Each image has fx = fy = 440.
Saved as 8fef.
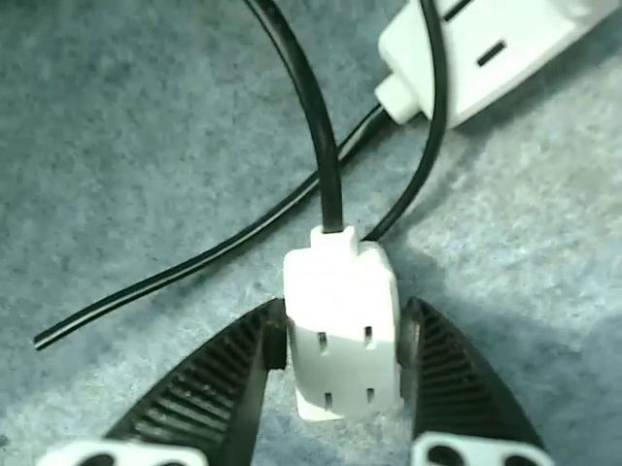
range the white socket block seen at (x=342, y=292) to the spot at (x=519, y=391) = 2.8 inches
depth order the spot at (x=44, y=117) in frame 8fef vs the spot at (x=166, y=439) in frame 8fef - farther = The spot at (x=44, y=117) in frame 8fef
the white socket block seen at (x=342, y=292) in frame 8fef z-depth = 4.4 inches
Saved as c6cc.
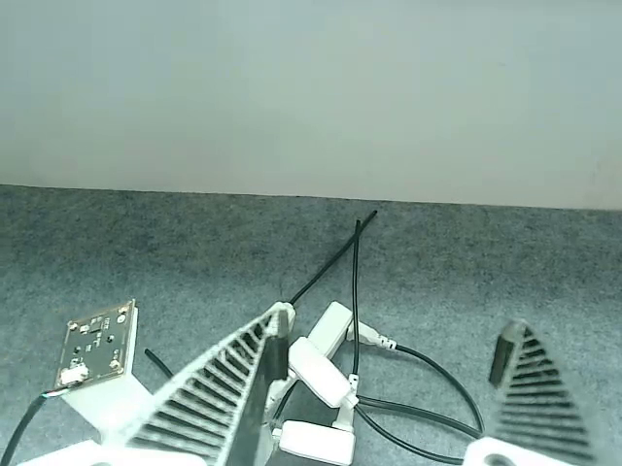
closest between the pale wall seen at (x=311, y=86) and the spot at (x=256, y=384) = The spot at (x=256, y=384)
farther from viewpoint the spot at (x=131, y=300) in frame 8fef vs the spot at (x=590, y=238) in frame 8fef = The spot at (x=131, y=300) in frame 8fef
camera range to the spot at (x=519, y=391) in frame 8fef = 5.4 inches
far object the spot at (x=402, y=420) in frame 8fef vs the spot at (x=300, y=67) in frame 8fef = The spot at (x=402, y=420) in frame 8fef
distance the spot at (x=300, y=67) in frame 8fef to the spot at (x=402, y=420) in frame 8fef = 4.6 inches
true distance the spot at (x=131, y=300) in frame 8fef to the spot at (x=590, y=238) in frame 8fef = 5.7 inches
